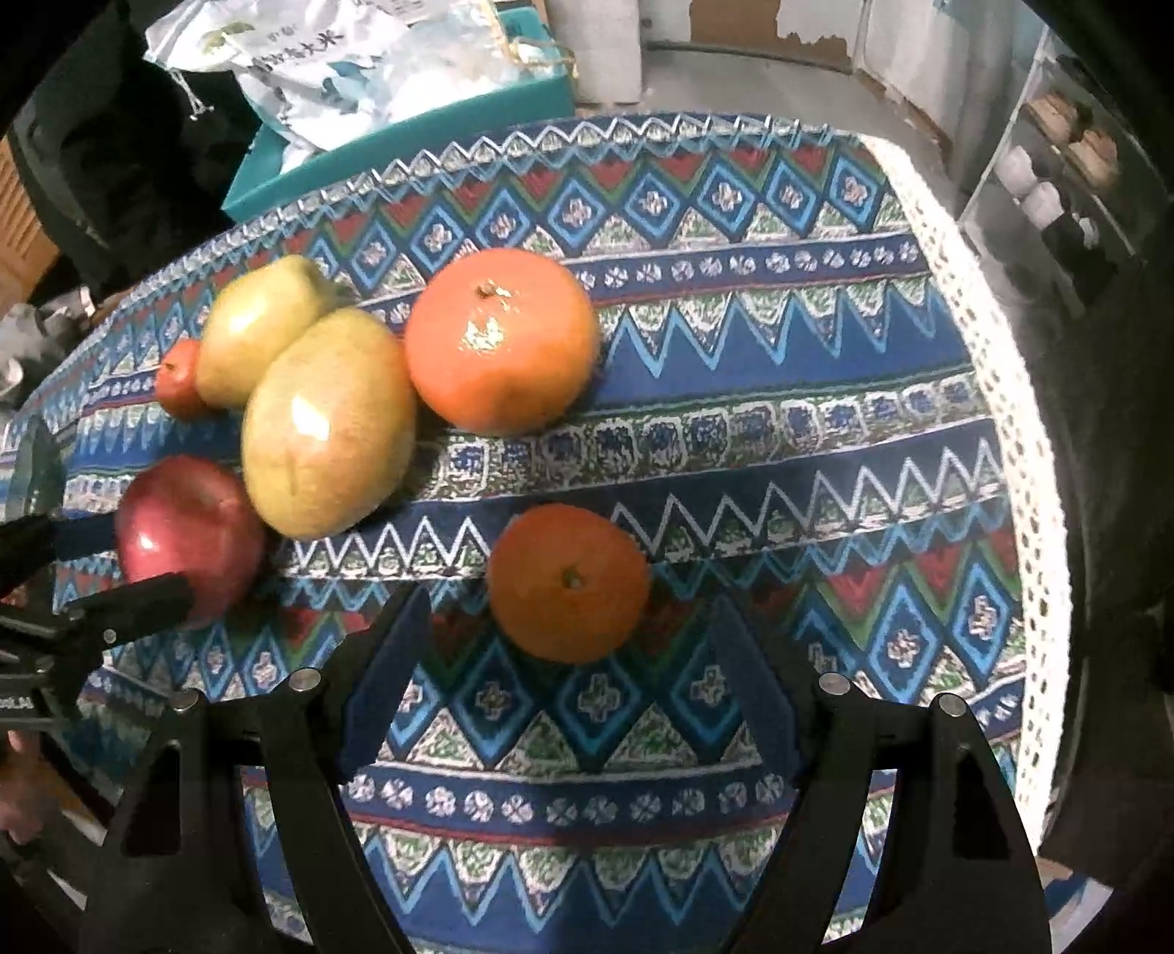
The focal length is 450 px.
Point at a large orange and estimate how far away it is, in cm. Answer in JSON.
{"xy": [569, 581], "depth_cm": 11.0}
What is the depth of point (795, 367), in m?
0.157
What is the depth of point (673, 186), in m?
0.184
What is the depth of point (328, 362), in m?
0.125
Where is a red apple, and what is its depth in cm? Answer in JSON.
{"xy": [185, 518], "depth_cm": 12.3}
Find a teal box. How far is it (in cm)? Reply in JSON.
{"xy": [540, 100], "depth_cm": 28.2}
